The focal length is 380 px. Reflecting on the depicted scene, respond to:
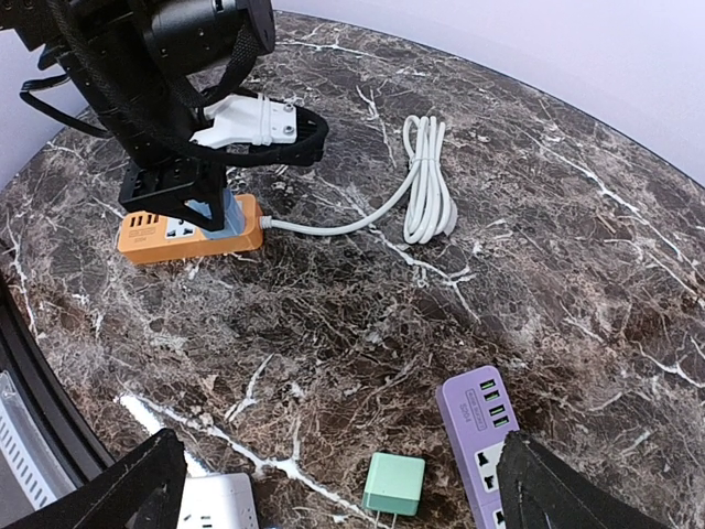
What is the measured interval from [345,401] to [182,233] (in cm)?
22.4

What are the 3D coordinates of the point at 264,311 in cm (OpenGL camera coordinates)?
(-7.1, -4.2, -34.3)

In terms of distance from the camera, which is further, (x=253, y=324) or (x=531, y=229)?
(x=531, y=229)

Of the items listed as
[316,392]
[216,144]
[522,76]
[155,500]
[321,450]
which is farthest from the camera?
[522,76]

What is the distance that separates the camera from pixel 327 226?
15.09 inches

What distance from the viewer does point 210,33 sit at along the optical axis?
15.7cm

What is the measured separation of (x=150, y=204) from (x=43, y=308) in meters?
0.279

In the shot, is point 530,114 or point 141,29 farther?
point 530,114

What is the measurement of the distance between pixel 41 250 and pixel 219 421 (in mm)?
360

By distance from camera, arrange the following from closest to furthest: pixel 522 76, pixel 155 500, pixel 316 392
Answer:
1. pixel 155 500
2. pixel 316 392
3. pixel 522 76

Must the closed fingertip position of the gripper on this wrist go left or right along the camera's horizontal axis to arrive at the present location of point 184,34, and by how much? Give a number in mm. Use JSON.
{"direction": "left", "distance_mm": 79}

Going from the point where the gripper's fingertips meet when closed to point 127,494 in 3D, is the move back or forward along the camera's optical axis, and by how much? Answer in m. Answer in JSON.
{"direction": "back", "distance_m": 0.031}

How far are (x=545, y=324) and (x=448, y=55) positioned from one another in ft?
1.479

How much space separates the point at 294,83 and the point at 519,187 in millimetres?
348

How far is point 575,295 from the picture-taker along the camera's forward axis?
32.6 centimetres

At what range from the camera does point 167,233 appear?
35.3cm

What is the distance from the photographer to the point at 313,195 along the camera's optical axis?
0.404 metres

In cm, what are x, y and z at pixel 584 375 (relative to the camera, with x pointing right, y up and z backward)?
(22.3, -10.0, -28.8)

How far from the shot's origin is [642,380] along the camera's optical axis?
0.906 feet

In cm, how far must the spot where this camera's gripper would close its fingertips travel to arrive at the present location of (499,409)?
21.0

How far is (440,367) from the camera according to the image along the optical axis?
30.7cm

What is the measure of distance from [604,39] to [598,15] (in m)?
0.035

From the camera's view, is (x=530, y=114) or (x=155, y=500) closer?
(x=155, y=500)

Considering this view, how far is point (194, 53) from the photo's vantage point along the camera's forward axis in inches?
6.50

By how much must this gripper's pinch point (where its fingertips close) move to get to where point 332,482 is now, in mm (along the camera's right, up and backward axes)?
(-8, -120, -174)

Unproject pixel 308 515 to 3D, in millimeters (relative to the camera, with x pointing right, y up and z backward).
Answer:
(-26, -197, -255)

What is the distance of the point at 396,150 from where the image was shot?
430mm
